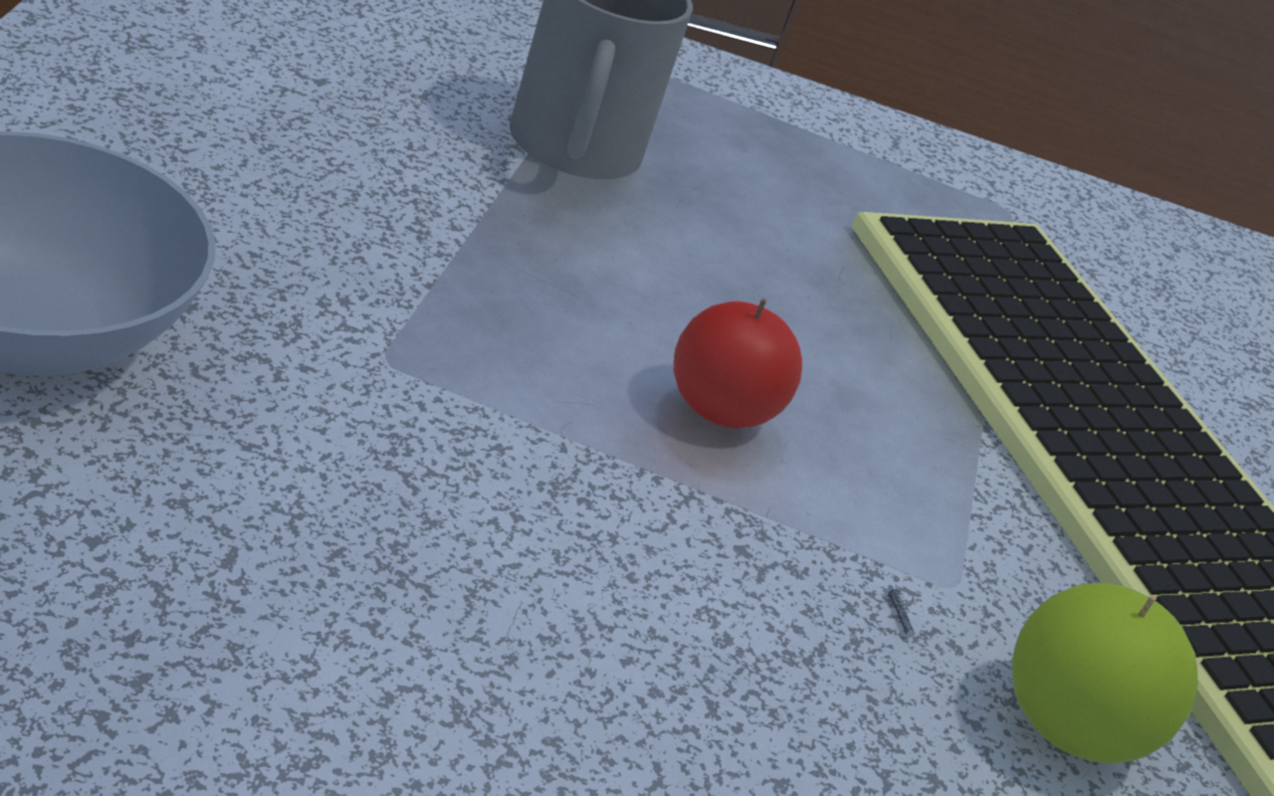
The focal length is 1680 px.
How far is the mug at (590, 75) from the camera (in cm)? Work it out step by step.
Actual size ≈ 7.8 cm
Endpoints: (527, 58), (663, 96)
Size in the image = √((663 − 527)² + (96 − 58)²) = 141 px
Distance from the camera = focal length × actual size ÷ size in the image = 1680 × 7.8 ÷ 141 = 92.9 cm
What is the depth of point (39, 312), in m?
0.72
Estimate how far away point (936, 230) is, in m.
0.98
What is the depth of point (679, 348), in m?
0.78
